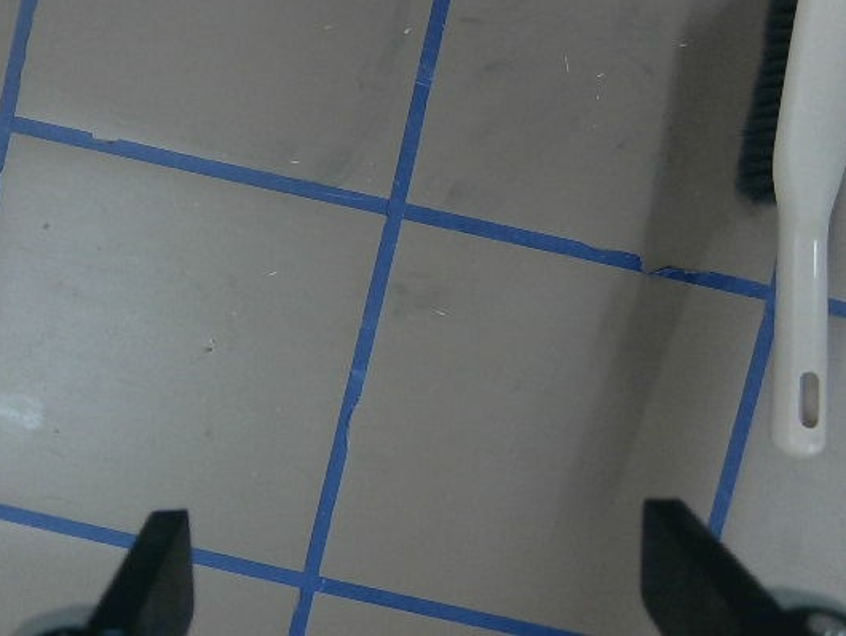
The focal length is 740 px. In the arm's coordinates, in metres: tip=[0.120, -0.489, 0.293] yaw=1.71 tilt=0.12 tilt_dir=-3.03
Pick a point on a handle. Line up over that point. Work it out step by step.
Handle: pixel (797, 379)
Spot straight below the gripper: (379, 355)
Offset right in the image ≈ 0.207 m
Offset up in the image ≈ -0.008 m
Image right, in the arm's axes = (cos(yaw), sin(yaw)) = (cos(1.71), sin(1.71)) = (-0.139, 0.990)
Image up, in the arm's axes = (-sin(yaw), cos(yaw)) = (-0.990, -0.139)
Move = offset right · image right + offset up · image up = 0.207 · (-0.139, 0.990) + (-0.008) · (-0.990, -0.139) = (-0.021, 0.206) m
New position = tip + move = (0.120, -0.489) + (-0.021, 0.206) = (0.099, -0.283) m
Length of the move = √((-0.021)² + 0.206²) = 0.207 m
Lined up to begin with (within 0.02 m)? 0.207 ≥ 0.02, so no
